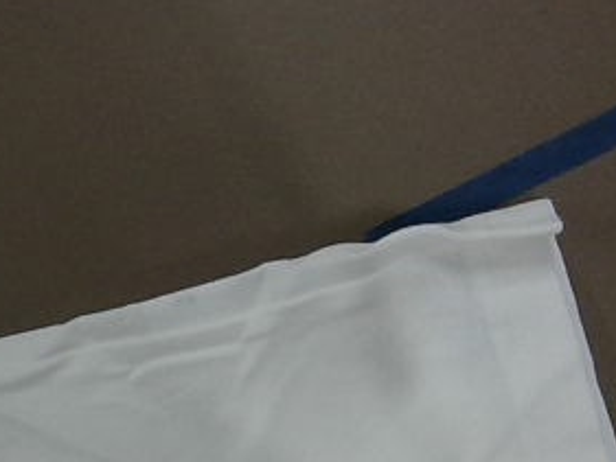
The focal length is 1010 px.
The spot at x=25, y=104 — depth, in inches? 11.4
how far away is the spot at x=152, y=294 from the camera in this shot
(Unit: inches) 11.1
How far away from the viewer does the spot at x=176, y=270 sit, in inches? 11.1
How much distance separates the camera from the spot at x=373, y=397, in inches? 10.8
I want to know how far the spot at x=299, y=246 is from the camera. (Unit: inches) 11.1
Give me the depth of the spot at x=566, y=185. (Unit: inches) 11.1
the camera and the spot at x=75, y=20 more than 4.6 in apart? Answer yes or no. Yes
